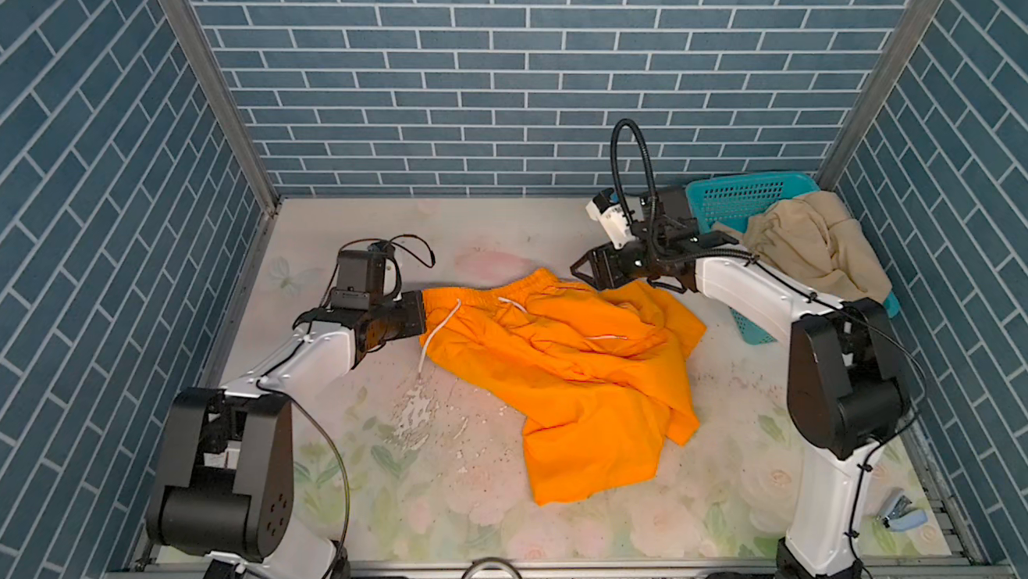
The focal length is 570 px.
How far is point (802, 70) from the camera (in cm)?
104.7
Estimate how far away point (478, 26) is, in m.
0.983
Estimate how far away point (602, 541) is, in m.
0.810
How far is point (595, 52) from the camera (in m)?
1.020
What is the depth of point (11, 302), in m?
0.637
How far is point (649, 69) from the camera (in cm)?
105.0
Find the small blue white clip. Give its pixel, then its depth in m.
(901, 516), 0.809 m
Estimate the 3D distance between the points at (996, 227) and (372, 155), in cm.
107.4
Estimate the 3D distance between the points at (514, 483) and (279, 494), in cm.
45.0
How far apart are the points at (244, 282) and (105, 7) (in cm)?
54.8
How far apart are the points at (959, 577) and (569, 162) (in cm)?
90.9
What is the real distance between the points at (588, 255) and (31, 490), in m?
0.752
